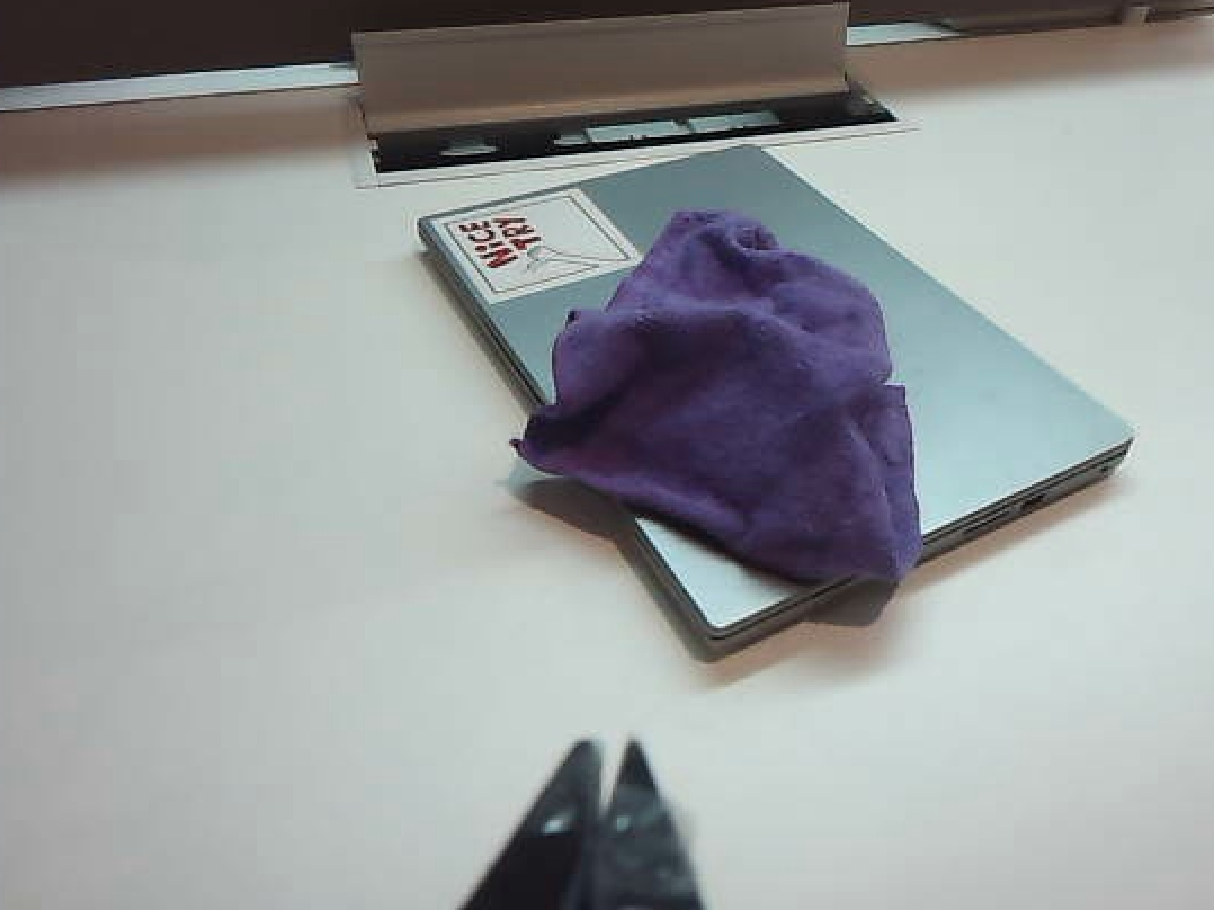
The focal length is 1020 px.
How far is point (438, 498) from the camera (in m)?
0.436
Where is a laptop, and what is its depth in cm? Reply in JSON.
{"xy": [1012, 438], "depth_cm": 45.7}
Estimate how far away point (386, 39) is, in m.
0.702
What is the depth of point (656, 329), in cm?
41.4
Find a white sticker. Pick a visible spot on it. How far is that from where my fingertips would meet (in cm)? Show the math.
Where the fingertips would meet: at (608, 782), depth ≈ 9.5 cm
White sticker: at (537, 244), depth ≈ 56.4 cm
Ahead = object depth - fingertip depth = 56.4 - 9.5 = 46.9 cm
Right of the fingertips ≈ -8.5 cm
Down from the fingertips ≈ -10.8 cm
Total distance = √(ahead² + right² + down²) = √(46.9² + (-8.5)² + (-10.8)²) = 48.9 cm
